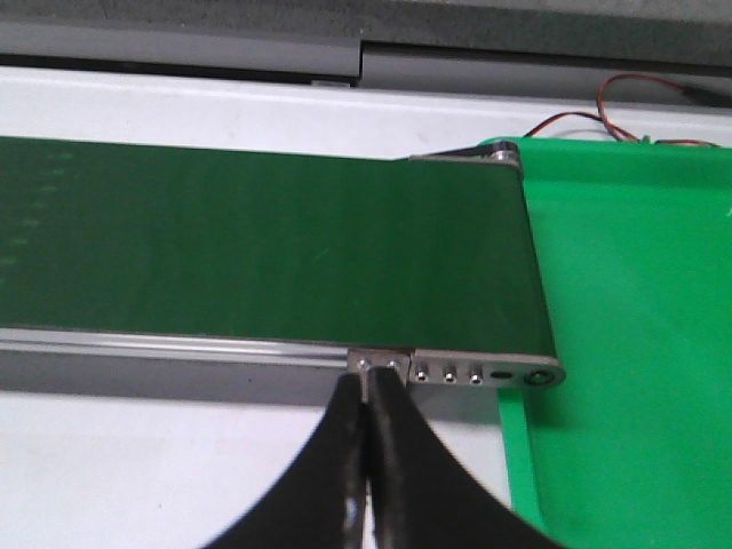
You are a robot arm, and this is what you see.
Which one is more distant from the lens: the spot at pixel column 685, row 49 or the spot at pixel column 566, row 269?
spot at pixel column 685, row 49
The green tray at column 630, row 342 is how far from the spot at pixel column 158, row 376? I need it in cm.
30.0
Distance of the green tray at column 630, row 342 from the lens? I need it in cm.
37.8
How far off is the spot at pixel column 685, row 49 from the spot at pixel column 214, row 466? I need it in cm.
50.6
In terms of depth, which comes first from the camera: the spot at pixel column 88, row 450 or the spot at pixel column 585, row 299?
spot at pixel column 88, row 450
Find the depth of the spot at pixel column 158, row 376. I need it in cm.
32.1
